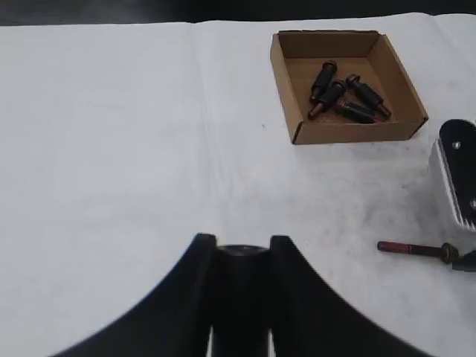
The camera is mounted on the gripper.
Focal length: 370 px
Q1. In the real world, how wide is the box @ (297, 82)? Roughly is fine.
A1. about 6 inches

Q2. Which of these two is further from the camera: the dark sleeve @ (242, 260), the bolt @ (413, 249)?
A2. the bolt

